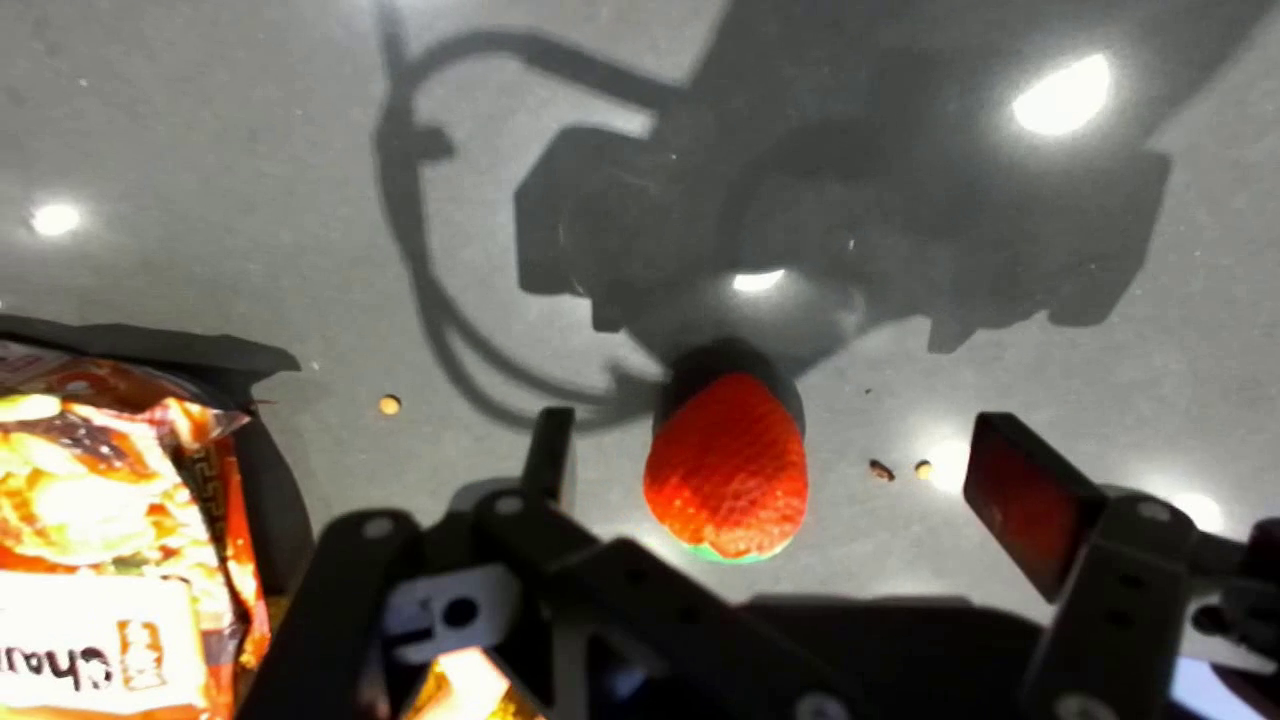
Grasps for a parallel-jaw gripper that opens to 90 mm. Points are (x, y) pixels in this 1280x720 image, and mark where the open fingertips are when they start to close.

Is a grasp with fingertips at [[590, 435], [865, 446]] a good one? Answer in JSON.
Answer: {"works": true}

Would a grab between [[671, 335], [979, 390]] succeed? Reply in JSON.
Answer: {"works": false, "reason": "slips"}

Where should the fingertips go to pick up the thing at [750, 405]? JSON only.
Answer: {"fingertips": [[611, 446], [841, 436]]}

